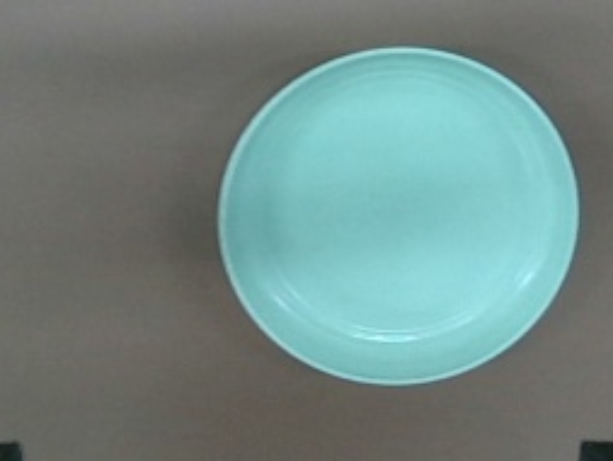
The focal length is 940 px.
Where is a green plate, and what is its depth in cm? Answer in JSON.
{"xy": [396, 224], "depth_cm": 53.9}
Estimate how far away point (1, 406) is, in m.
0.558
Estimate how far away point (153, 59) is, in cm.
51.4
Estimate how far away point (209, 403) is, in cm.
56.5
